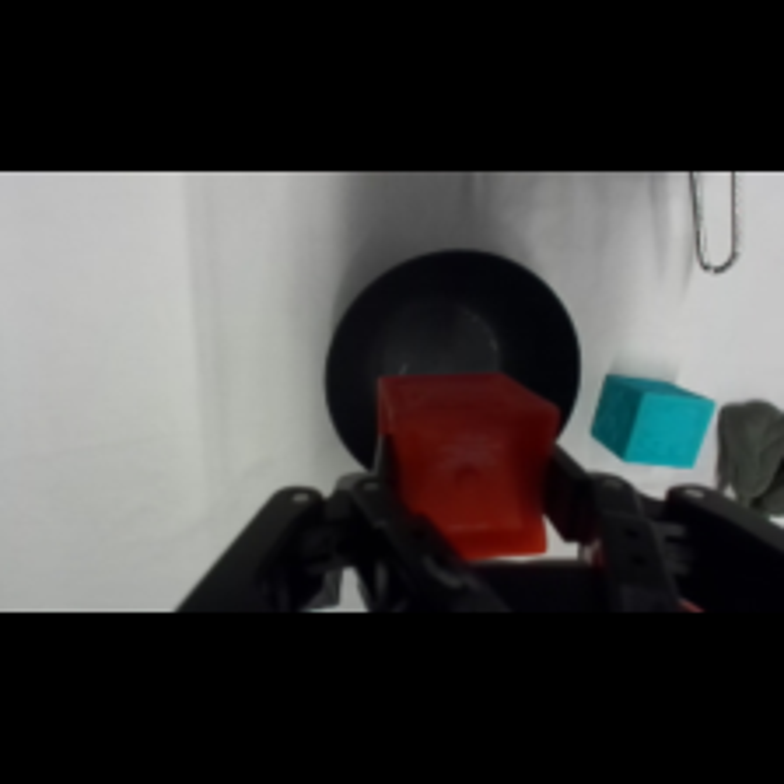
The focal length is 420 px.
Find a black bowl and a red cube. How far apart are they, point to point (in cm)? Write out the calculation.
Black bowl: at (453, 341), depth ≈ 33.9 cm
Red cube: at (463, 460), depth ≈ 13.5 cm
Difference in the image plane ≈ 7.0 cm
Depth difference = 33.9 − 13.5 = 20.4 cm
Distance = √(difference in the image plane² + depth difference²) = √(7.0² + 20.4²) = 21.6 cm
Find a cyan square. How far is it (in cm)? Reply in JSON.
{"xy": [652, 421], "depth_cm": 31.5}
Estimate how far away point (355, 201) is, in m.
0.31
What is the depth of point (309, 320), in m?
0.34
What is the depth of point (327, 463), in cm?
36.9
